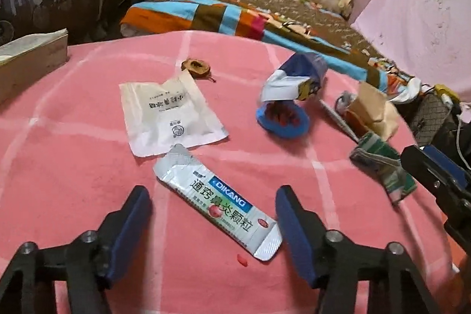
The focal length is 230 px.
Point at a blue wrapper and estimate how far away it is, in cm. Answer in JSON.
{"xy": [293, 77], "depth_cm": 16.1}
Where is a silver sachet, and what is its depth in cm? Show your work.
Location: (218, 202)
Edge pixels: (207, 218), (232, 187)
Apparent size = sqrt((232 - 207)^2 + (218 - 187)^2) = 40 px
True size ≈ 2.2 cm
Depth = focal length * true size / apparent size = 230 * 2.2 / 40 = 12.7 cm
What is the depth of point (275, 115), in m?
0.177
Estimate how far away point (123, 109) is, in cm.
15.1
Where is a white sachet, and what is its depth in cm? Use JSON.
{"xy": [170, 115], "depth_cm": 15.5}
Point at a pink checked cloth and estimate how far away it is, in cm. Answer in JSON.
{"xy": [27, 194], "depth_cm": 10.0}
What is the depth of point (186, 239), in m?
0.106
